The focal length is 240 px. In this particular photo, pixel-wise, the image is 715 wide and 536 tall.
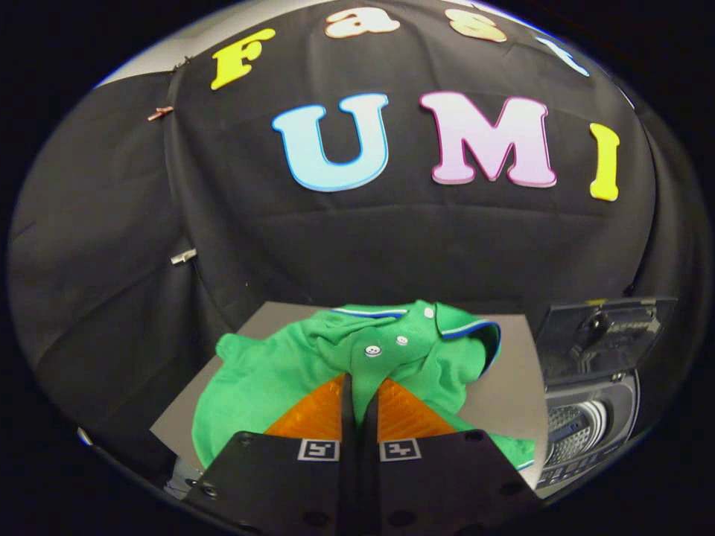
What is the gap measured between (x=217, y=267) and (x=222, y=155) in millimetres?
549

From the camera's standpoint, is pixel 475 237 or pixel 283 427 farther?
pixel 475 237

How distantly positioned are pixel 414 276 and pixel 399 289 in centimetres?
8.4

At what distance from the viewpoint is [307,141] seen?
24.52 inches

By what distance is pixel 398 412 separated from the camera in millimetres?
95

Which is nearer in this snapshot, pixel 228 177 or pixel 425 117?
pixel 425 117

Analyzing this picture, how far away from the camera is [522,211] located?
601 mm

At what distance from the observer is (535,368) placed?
206mm

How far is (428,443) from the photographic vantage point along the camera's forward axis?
59mm

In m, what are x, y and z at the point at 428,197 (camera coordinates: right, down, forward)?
(0.208, -0.239, 0.659)

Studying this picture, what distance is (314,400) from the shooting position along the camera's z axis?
107 mm

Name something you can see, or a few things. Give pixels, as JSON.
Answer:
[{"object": "small top-loading washing machine", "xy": [588, 423]}, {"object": "grey board", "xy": [508, 372]}, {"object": "green polo shirt", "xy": [268, 372]}]

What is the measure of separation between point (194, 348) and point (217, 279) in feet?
1.26

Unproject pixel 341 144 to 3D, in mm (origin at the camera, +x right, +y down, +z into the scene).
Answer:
(-50, -418, 615)

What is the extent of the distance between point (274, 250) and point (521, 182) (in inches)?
35.37

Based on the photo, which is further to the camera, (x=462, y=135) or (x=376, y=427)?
(x=462, y=135)

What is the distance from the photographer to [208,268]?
91.8 cm

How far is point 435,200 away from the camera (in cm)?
65.9
